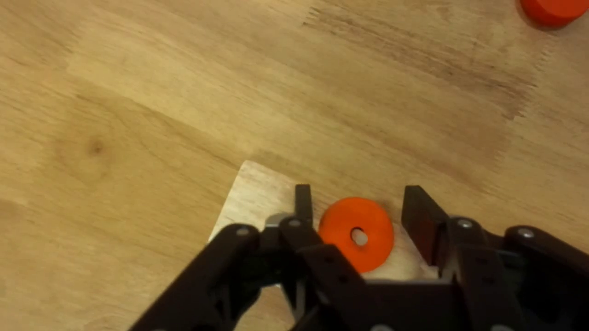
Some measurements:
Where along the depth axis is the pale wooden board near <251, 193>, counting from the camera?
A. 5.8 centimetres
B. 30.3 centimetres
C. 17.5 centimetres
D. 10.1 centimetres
C.
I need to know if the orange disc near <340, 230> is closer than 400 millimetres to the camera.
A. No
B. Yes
B.
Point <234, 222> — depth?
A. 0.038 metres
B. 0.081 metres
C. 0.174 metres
C.
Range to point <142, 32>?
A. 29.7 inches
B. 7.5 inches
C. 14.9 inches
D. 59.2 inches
B.
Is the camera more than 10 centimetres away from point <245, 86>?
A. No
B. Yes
B.
